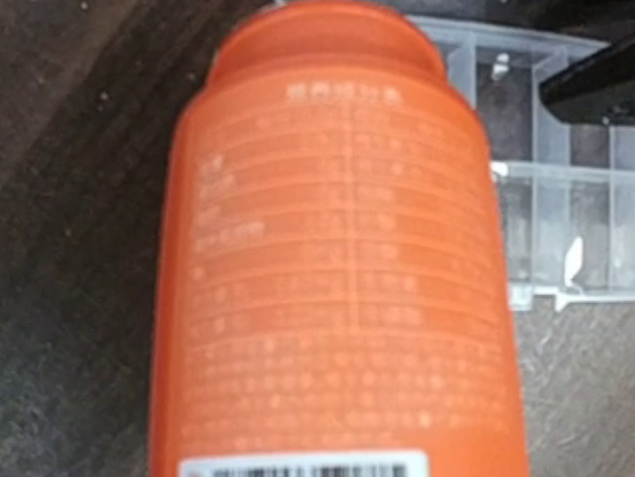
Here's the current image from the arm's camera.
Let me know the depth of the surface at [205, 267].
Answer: I'd say 7.8 cm.
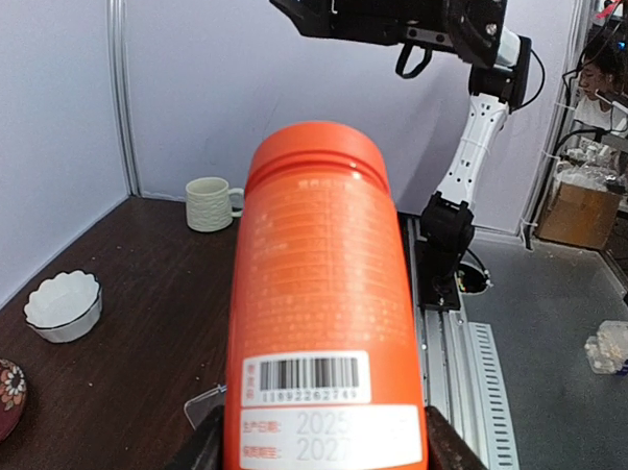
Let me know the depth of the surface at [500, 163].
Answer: I'd say 68.5 cm.
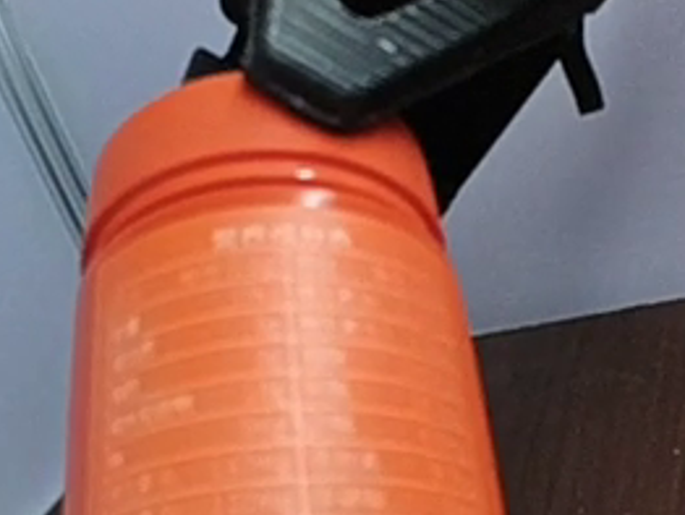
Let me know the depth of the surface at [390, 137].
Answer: I'd say 11.4 cm.
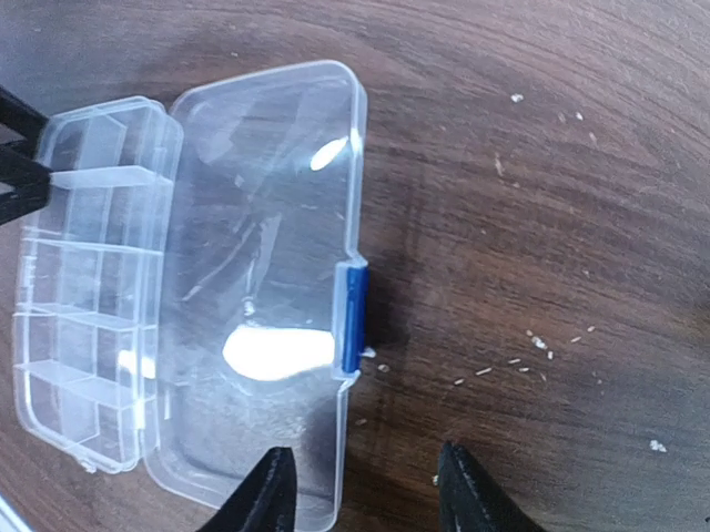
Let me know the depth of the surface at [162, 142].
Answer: I'd say 11.4 cm.
